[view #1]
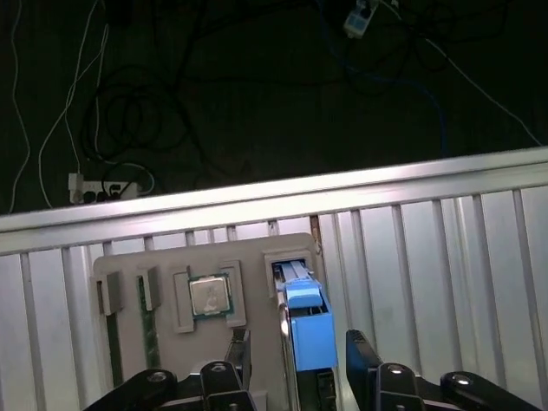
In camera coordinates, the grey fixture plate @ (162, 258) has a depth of 31.7 cm.
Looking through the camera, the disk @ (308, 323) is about 16.7 cm away.
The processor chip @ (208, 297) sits 30.5 cm from the camera.
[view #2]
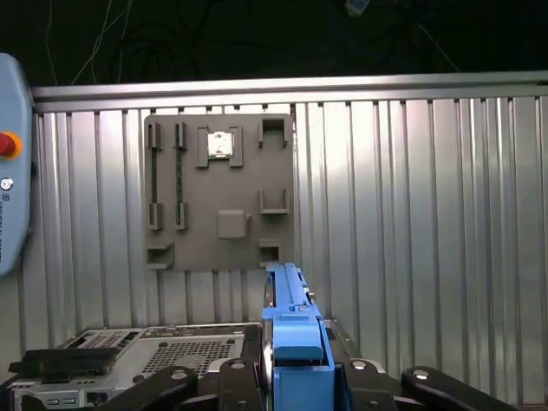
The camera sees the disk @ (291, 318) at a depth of 13.7 cm.
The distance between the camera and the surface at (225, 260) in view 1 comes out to 31.6 cm.
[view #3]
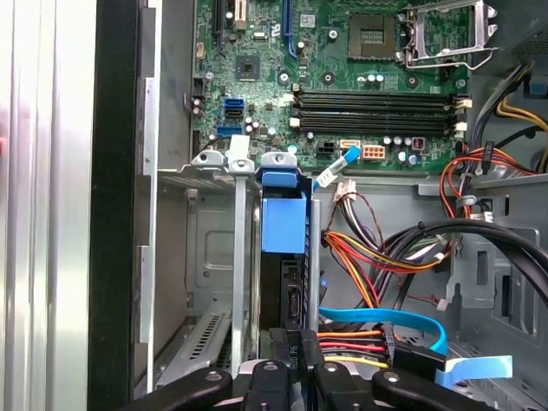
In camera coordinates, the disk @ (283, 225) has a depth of 16.5 cm.
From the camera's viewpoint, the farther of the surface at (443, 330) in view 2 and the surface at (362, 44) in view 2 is the surface at (362, 44) in view 2.
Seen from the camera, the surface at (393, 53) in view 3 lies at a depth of 30.6 cm.
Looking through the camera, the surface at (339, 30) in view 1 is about 119.0 cm away.
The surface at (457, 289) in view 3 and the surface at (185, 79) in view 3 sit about 28.1 cm from each other.
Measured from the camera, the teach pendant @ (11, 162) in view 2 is 44.7 cm away.
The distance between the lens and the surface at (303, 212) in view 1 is 32.9 cm.
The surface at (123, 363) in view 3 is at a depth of 14.9 cm.
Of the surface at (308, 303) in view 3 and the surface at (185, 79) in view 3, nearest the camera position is the surface at (308, 303) in view 3.
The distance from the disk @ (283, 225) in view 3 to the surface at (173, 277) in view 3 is 13.8 cm.
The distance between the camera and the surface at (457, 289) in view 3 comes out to 26.7 cm.
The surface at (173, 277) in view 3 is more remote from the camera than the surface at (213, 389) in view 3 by 17.1 cm.
